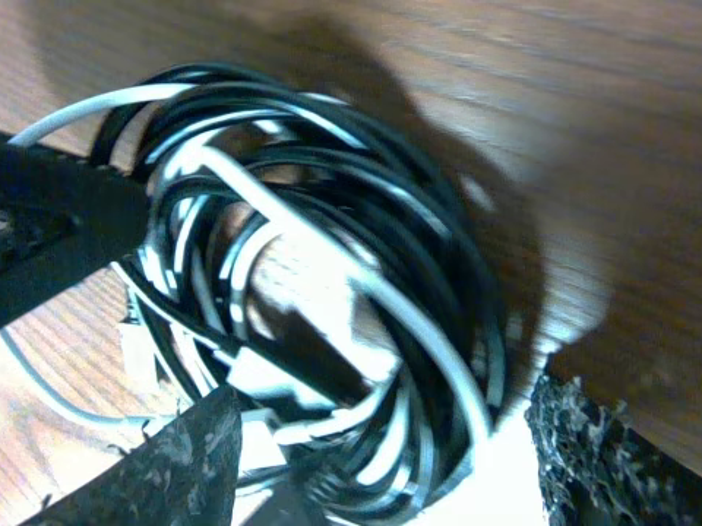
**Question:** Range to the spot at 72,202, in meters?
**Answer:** 0.095 meters

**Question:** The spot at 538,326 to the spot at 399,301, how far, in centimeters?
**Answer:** 2.8 centimeters

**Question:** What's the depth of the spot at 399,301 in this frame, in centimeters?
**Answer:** 8.5 centimeters

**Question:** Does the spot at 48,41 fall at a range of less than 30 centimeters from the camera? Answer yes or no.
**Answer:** Yes

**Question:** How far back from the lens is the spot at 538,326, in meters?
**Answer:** 0.089 meters

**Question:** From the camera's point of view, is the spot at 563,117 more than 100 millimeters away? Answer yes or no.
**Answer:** No

